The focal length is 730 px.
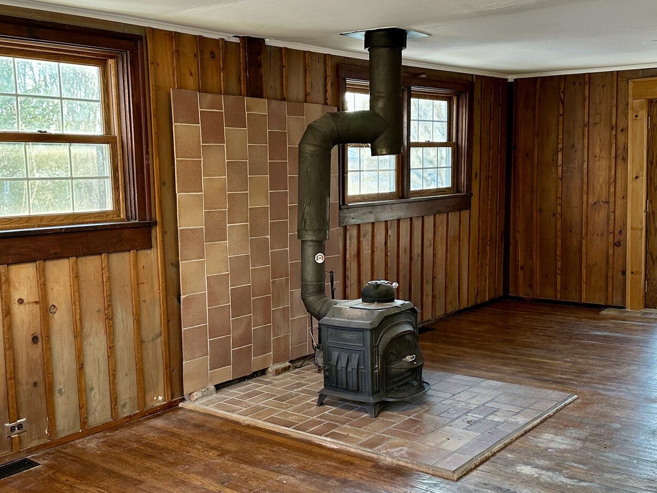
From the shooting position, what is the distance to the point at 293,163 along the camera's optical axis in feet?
18.0

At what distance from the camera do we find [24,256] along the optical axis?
3874mm

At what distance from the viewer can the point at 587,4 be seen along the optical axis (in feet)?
14.5

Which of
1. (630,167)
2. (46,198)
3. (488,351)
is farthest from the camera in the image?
(630,167)

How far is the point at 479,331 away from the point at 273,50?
324 cm

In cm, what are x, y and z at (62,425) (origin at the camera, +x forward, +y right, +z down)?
(411, -155, 104)

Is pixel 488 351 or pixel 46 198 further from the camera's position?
pixel 488 351

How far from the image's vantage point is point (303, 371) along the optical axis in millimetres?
5538

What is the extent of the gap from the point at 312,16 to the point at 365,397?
2.37 m

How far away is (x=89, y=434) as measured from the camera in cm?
423

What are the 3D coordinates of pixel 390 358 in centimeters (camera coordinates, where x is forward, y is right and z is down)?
(454, 38, 69)

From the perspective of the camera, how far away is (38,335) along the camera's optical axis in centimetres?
398

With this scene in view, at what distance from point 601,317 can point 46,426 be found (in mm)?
5500

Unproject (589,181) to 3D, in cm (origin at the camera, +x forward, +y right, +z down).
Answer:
(791, 275, -69)

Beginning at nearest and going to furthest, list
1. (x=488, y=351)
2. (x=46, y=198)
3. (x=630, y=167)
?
(x=46, y=198), (x=488, y=351), (x=630, y=167)

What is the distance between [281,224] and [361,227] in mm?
1094

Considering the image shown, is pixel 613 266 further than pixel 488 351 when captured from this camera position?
Yes

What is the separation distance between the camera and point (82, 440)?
4150 millimetres

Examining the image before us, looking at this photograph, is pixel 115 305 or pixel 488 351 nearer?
pixel 115 305

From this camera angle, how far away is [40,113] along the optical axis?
4.04 m

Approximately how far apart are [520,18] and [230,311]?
2720 mm

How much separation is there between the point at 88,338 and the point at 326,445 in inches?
60.5

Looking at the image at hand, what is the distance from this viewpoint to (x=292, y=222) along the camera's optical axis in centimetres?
555
